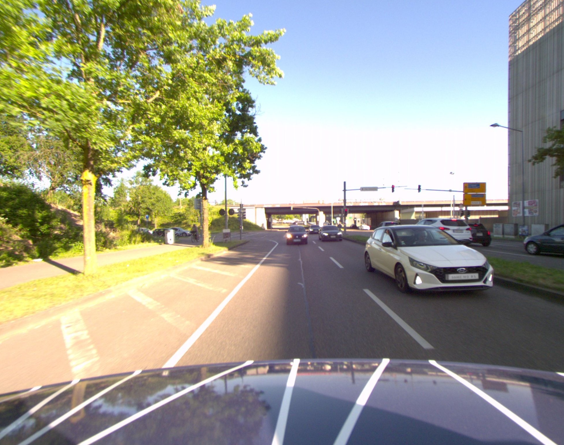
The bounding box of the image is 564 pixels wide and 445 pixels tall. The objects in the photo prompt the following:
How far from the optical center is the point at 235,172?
1725 cm

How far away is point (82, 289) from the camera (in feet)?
23.6

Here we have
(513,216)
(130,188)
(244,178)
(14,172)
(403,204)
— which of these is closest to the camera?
(244,178)

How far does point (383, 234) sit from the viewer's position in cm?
766

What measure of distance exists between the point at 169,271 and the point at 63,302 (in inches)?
155

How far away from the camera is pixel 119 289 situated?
7188 millimetres

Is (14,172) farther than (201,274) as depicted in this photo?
Yes

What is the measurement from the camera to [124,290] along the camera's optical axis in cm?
719

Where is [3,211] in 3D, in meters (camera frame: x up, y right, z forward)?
(0.52, -13.07, 13.31)

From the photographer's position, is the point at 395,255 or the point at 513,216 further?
the point at 513,216

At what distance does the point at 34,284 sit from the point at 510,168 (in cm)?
4339

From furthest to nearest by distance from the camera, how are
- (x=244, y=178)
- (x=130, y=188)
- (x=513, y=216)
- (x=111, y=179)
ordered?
(x=130, y=188) → (x=513, y=216) → (x=244, y=178) → (x=111, y=179)

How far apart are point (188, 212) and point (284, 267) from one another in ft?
220

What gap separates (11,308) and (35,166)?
23.0 m

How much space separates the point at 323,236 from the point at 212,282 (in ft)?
53.4

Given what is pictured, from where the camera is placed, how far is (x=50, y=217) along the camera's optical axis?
14.5 meters

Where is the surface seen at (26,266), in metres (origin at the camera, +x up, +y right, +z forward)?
(-1.75, -10.01, 11.03)

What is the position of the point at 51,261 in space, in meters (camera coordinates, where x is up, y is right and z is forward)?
(-1.72, -10.21, 12.39)

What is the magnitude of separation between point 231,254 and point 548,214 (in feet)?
109

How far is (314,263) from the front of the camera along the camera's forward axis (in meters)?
11.1

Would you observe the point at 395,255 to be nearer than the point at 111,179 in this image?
Yes

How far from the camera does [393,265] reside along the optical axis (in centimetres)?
624

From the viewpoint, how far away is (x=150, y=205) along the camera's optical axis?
37592 mm
